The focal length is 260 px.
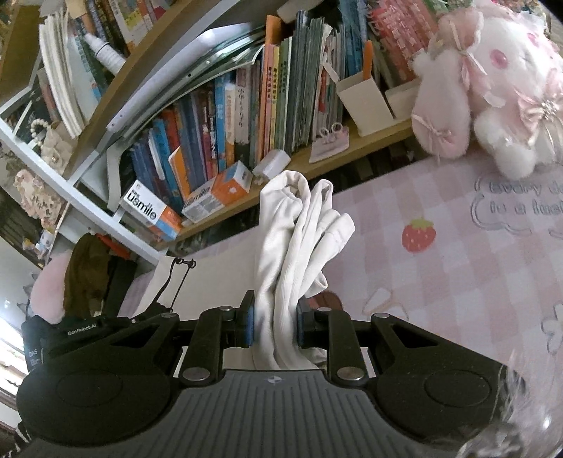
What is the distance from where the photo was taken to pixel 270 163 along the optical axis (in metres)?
0.39

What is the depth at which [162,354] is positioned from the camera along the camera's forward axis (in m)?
0.07

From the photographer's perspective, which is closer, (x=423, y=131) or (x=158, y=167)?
(x=423, y=131)

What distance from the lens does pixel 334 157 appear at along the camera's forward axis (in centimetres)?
34.3

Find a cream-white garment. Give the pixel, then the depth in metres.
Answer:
(298,242), 0.129 metres

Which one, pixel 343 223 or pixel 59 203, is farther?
pixel 59 203

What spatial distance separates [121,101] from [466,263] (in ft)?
1.69

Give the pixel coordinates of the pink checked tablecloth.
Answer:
(457, 282)

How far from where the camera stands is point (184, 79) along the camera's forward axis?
290mm

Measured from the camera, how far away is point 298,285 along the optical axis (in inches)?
4.75

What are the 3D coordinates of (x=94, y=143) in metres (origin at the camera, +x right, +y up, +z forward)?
(-0.380, 0.192, 0.437)

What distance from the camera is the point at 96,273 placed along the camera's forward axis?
0.60 m

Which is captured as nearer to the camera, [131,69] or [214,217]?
[131,69]

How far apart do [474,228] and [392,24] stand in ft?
0.85

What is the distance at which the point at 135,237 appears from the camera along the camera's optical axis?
1.847 ft

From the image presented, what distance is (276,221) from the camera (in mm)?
135

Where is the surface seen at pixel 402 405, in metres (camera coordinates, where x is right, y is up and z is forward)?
(0.027, -0.036, 0.041)

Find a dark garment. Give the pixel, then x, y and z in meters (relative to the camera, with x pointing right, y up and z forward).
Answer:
[87,275], at (-0.511, -0.113, 0.585)

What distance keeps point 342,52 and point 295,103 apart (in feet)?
0.35

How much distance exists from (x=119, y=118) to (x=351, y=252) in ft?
1.14
